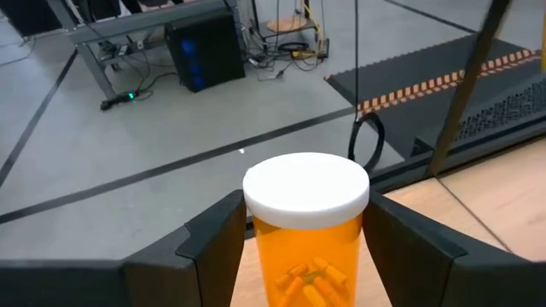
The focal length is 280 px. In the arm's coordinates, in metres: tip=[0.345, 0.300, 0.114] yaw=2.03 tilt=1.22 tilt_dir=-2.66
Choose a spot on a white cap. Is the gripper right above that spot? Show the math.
White cap: at (307, 189)
Where the gripper would land: (300, 204)
Error right in the picture ≈ 0.003 m
Error up in the picture ≈ -0.008 m (measured in the arm's xy plane; from this camera angle, the point appears above the landing spot)
Picture right, in the arm's axes = (cos(yaw), sin(yaw)) = (cos(2.03), sin(2.03)) = (-0.443, 0.896)
Picture up, in the arm's axes = (-sin(yaw), cos(yaw)) = (-0.896, -0.443)
Move = error right × picture right + error up × picture up = 0.003 × (-0.443, 0.896) + (-0.008) × (-0.896, -0.443) = (0.006, 0.006) m
Target = tip + move = (0.345, 0.300) + (0.006, 0.006) = (0.351, 0.306) m
Distance to move = √(0.006² + 0.006²) = 0.008 m
Lined up (within 0.02 m)? 0.008 < 0.02, so yes
